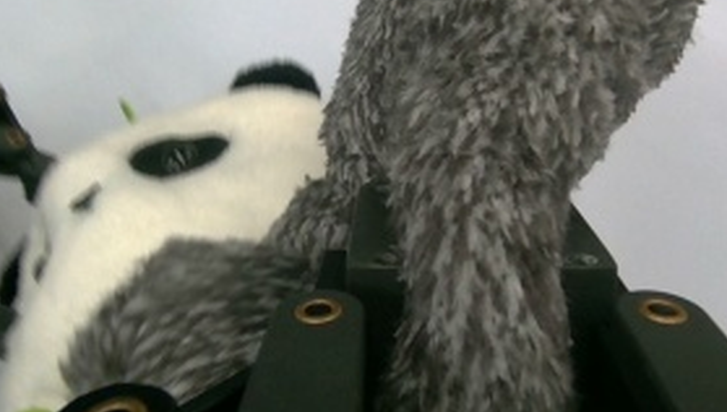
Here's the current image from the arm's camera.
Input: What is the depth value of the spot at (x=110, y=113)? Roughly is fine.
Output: 315mm
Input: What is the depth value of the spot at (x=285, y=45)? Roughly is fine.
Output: 307mm
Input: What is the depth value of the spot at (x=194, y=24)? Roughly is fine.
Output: 329mm
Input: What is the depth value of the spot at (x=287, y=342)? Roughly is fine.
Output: 69mm
